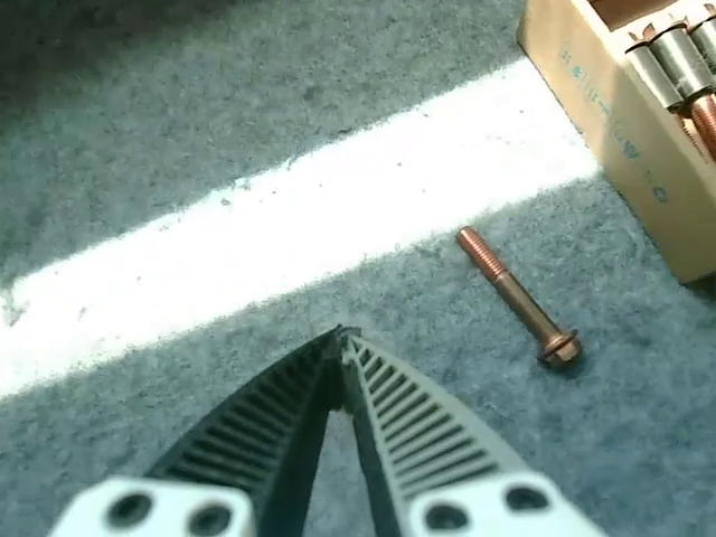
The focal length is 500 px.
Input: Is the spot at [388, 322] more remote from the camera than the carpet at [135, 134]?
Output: nope
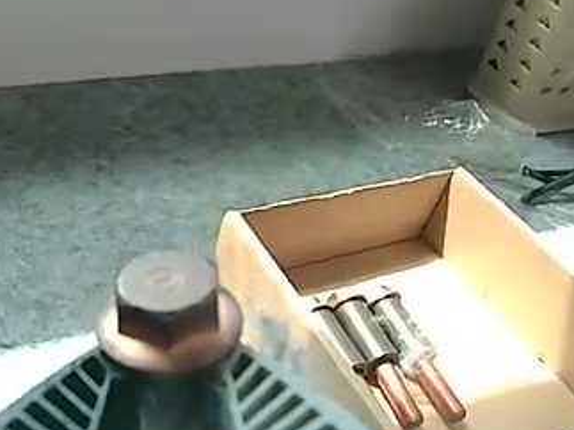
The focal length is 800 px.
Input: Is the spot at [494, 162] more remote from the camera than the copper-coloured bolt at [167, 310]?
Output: yep
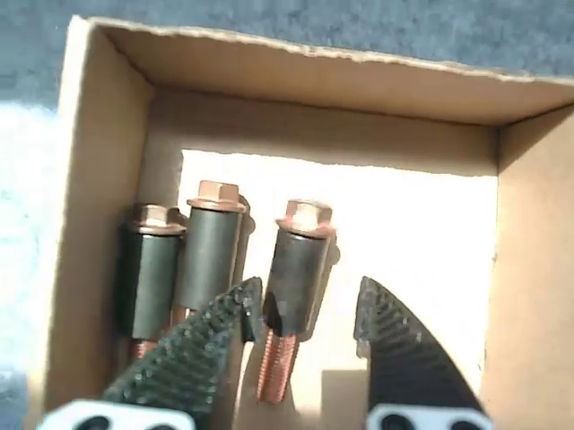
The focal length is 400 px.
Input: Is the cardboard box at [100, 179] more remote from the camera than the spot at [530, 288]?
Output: nope
